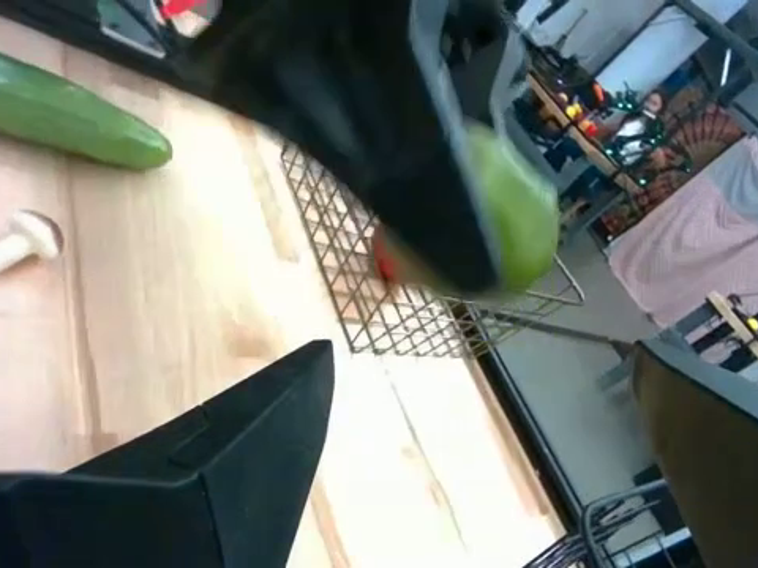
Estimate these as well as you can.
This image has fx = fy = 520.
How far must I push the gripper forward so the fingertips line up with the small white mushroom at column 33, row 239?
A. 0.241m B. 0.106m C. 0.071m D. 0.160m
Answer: D. 0.160m
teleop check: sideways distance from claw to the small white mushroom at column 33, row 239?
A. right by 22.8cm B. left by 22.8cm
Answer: B. left by 22.8cm
